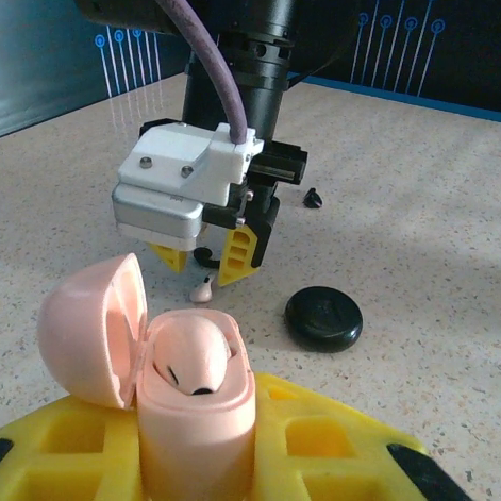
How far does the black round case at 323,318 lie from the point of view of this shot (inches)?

10.2 inches.

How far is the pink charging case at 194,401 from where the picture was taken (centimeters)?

6.3 centimeters.

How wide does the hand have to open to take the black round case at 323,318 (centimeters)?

4.8 centimeters.

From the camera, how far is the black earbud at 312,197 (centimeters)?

39.1 centimeters.

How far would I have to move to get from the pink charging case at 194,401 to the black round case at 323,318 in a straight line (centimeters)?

21.5 centimeters.

